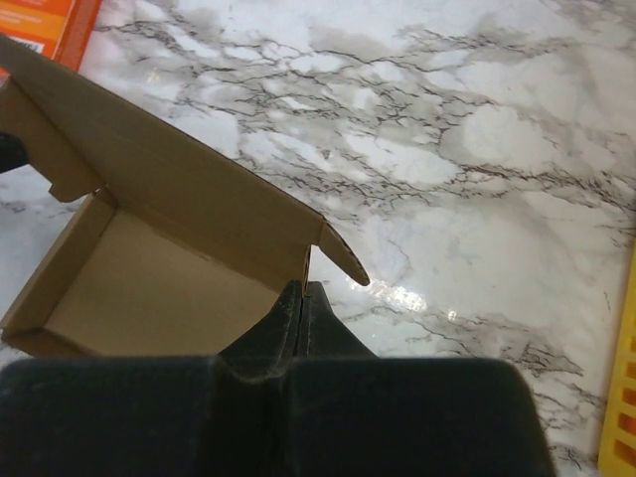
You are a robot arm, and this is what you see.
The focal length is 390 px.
Taking depth into account, what's the distance between the point at [507, 39] and the point at [426, 283], in mm?

182mm

190mm — is the point at [532, 73] closer than that to the camera? Answer yes or no.

No

How much distance lies between the point at [204, 70] and the point at [532, 73], point to point, in mm?

222mm

